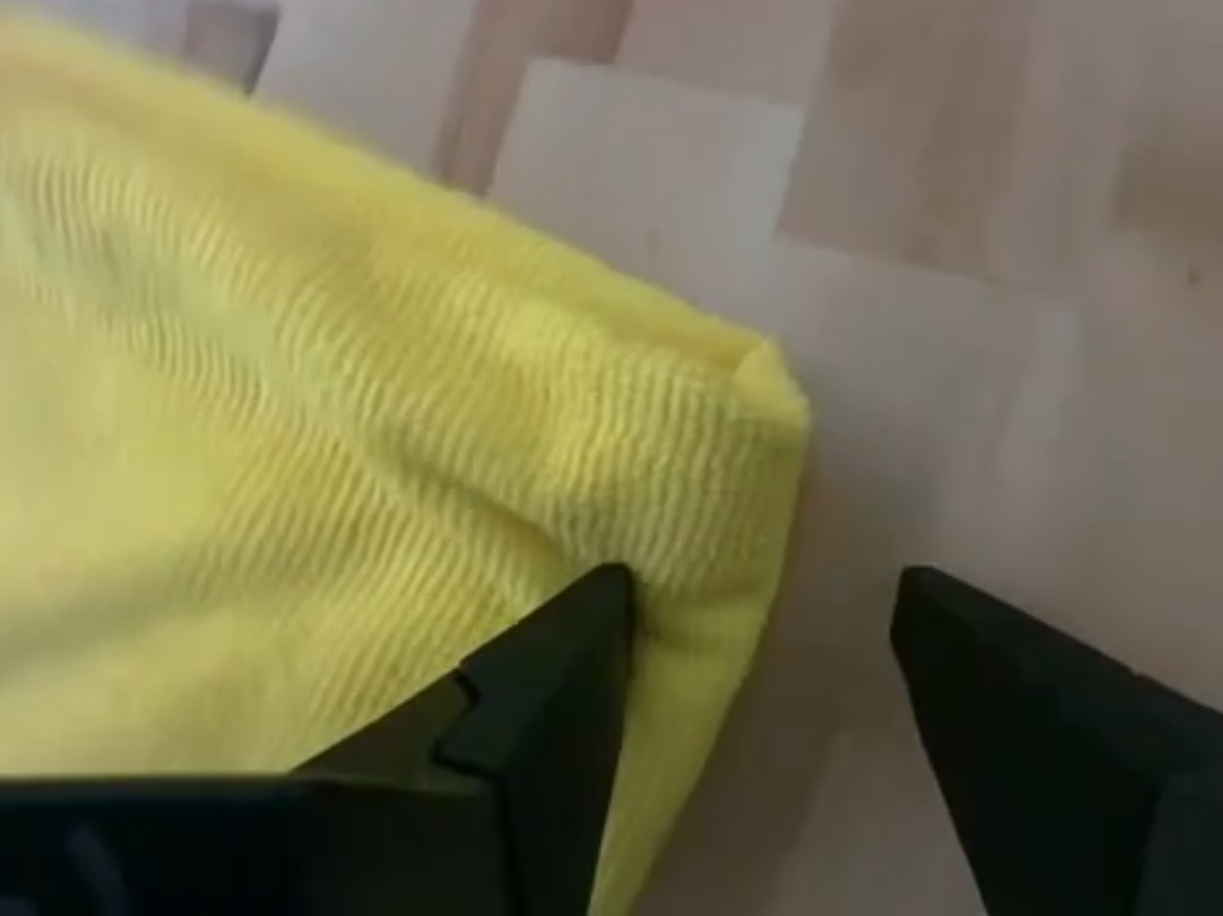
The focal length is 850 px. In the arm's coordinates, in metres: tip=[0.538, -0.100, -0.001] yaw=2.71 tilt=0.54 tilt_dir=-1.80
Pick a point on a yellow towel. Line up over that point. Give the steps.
Yellow towel: pixel (271, 412)
Spot straight below the gripper: (769, 602)
Error right in the image ≈ -0.068 m
Error up in the image ≈ 0.026 m
Image right, in the arm's axes = (cos(yaw), sin(yaw)) = (cos(2.71), sin(2.71)) = (-0.908, 0.418)
Image up, in the arm's axes = (-sin(yaw), cos(yaw)) = (-0.418, -0.908)
Move = error right * image right + error up * image up = -0.068 * (-0.908, 0.418) + 0.026 * (-0.418, -0.908) = (0.051, -0.052) m
Target = tip + move = (0.538, -0.100) + (0.051, -0.052) = (0.589, -0.152) m
Distance to move = sqrt(0.051^2 + (-0.052)^2) = 0.073 m
Lined up before moving (within 0.02 m)? 0.073 >= 0.02, so no
